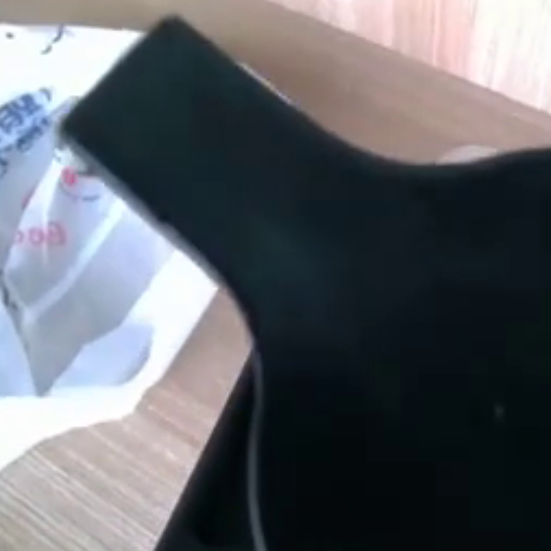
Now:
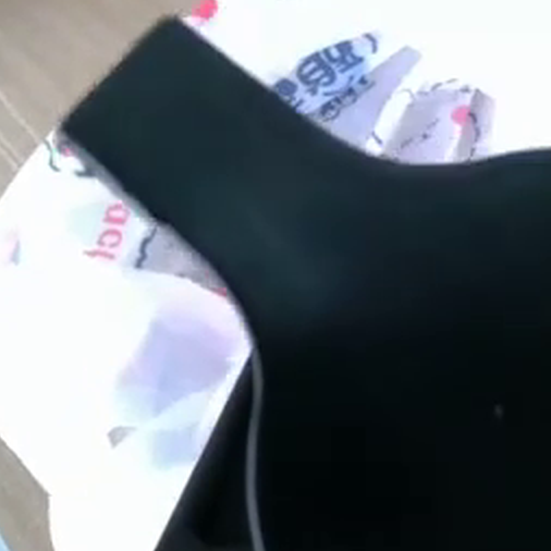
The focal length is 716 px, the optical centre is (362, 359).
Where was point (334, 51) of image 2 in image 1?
[19, 101]
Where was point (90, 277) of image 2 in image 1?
out of view
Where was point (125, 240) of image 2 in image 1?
out of view
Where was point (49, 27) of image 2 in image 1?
out of view
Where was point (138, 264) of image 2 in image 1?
out of view
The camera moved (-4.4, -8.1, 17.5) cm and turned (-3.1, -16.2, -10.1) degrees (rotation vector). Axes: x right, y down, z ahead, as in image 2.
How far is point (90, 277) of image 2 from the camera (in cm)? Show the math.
Same point in image 1: out of view, so can't triangulate
Estimated depth: about 30.5 cm
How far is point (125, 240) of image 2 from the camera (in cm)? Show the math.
Same point in image 1: out of view, so can't triangulate
Estimated depth: about 33.5 cm
